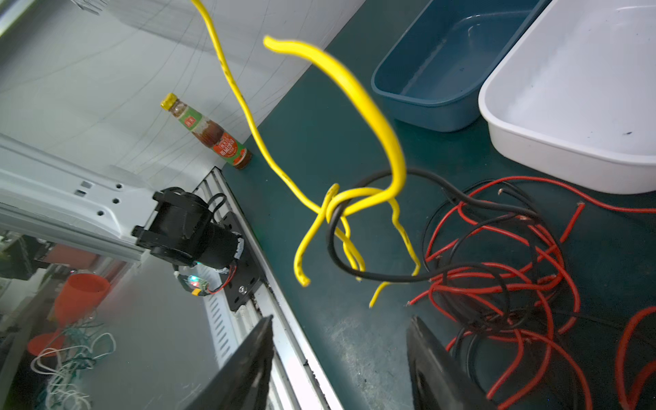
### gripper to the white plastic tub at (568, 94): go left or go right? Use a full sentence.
To reach the white plastic tub, the hand has to go right.

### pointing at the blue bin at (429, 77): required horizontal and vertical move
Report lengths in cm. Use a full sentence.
To aim the arm at the blue bin, jog it 15.2 centimeters right and 8.2 centimeters up.

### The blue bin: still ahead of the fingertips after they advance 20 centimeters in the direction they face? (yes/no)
yes

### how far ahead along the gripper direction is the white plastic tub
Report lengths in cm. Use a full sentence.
Measured along the approach axis, the fingertips are short of the white plastic tub by 21.3 centimeters.

